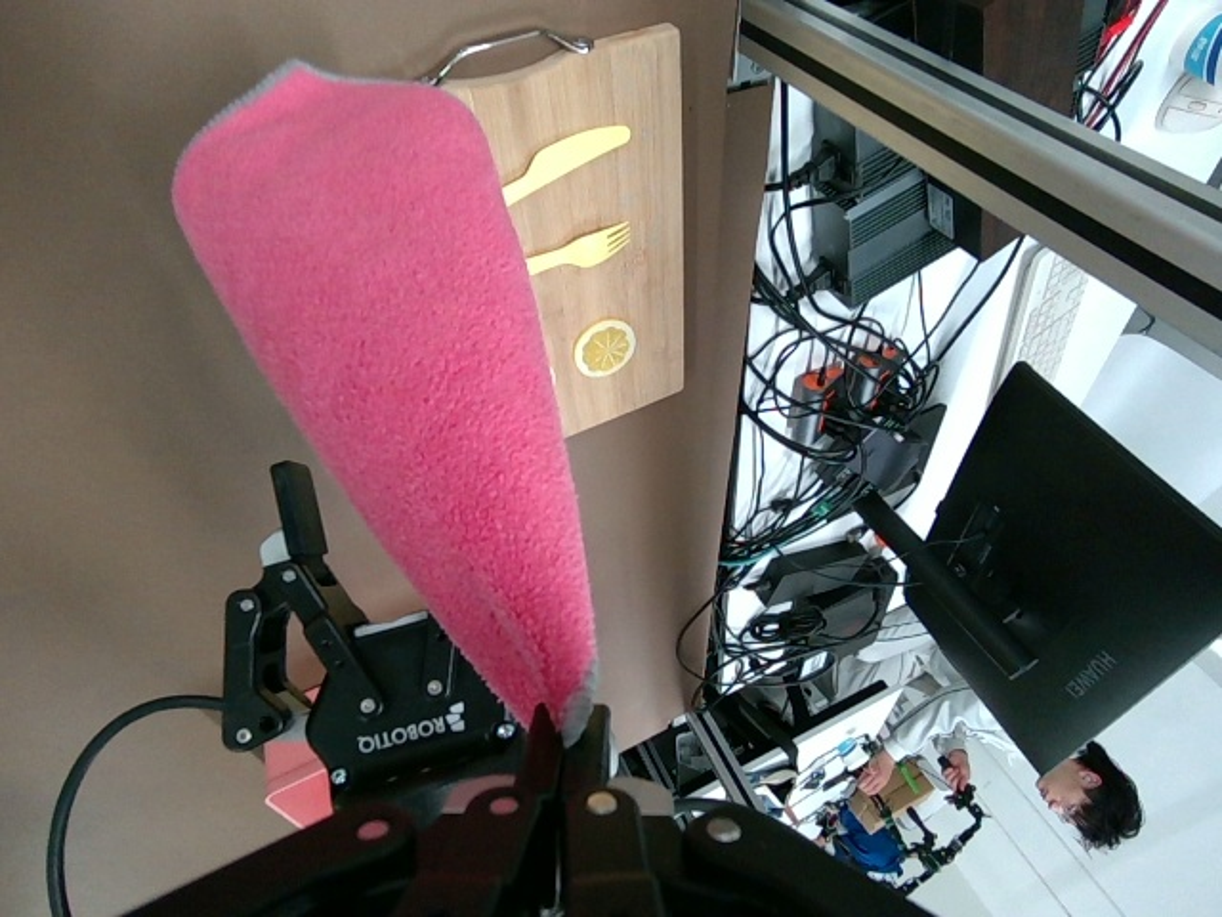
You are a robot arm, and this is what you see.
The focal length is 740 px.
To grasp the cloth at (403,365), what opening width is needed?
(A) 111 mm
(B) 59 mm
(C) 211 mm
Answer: B
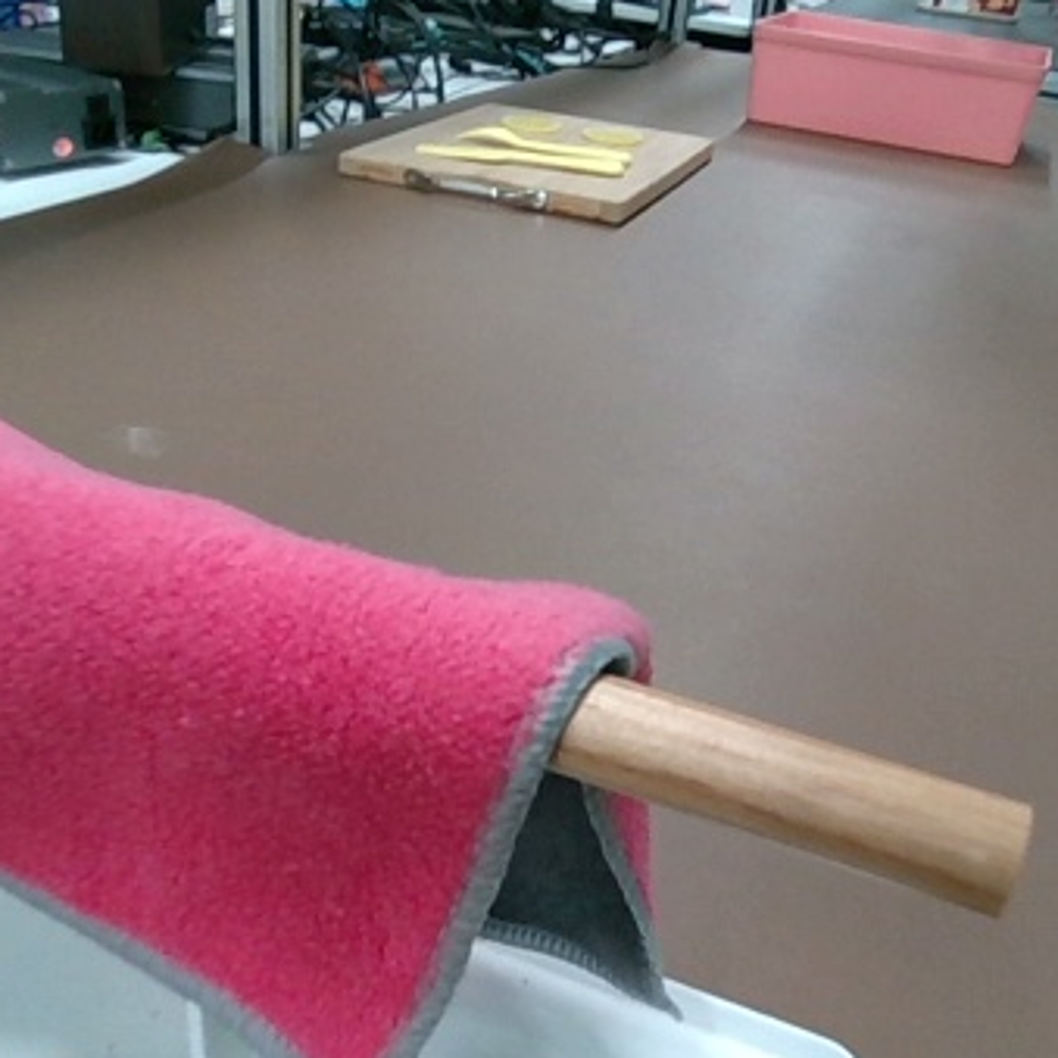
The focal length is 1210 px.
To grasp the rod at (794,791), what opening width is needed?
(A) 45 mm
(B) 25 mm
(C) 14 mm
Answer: C
